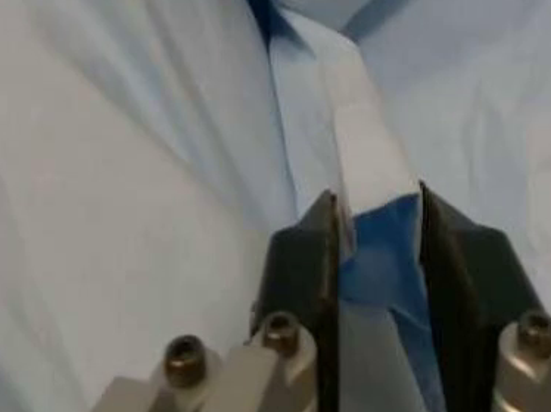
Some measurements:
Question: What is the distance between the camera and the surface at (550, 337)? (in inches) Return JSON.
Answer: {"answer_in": 3}

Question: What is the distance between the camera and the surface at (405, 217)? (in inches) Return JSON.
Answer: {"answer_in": 6}

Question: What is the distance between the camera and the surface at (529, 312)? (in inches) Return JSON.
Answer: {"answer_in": 4}

